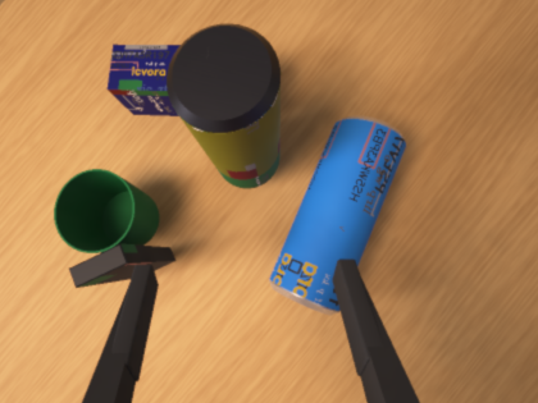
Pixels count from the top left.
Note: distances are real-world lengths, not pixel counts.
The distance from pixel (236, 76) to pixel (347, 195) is 0.110 meters.
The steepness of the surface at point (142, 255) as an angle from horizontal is 90 degrees.
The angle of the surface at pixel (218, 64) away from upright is 90 degrees.
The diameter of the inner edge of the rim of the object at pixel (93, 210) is 0.056 meters.
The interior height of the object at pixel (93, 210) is 0.055 meters.
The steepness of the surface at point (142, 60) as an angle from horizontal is 0 degrees.
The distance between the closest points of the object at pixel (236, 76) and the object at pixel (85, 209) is 0.058 meters.
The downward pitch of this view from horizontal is 81 degrees.
